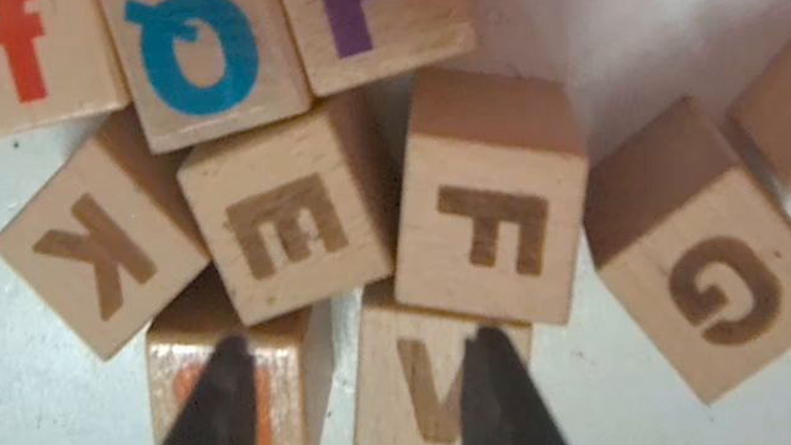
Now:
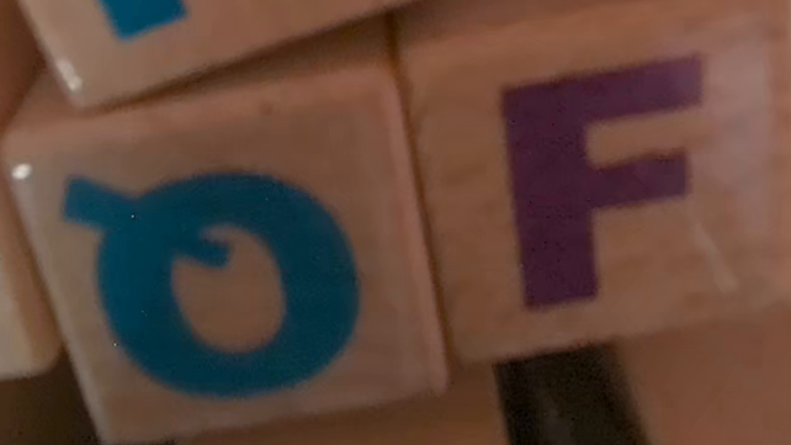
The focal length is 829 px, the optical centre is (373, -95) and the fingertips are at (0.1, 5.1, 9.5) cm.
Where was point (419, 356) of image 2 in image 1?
[291, 86]
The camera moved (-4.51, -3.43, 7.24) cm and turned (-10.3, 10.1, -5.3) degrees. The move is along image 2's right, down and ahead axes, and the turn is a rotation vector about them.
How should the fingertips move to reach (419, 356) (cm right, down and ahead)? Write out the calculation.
Same point in image 1: (291, 86)
Lens distortion: small
With the camera's turn undone = (291, 86) rotated by (10.3, -10.1, 5.3) degrees = (133, -78)
Parallax in y = -78 - 356 = -434 px
Pixels from centre = -78 - (-95) = 17 px
Depth = (focal length * move down - pixels from centre * move ahead) / parallax = (829 * (-3.43) - 17 * 7.24) / (-434) = (-2843.47 - 123.08) / (-434) = -2966.55 / (-434) = 6.8 cm
Right of the camera ≈ 0.4 cm
Down from the camera ≈ 3.5 cm
Offset = (right, down, depth) - fingertips = (0.4, 3.5, 6.8) - (0.1, 5.1, 9.5) = (0.3, -1.6, -2.7) cm
Between the fingers? no
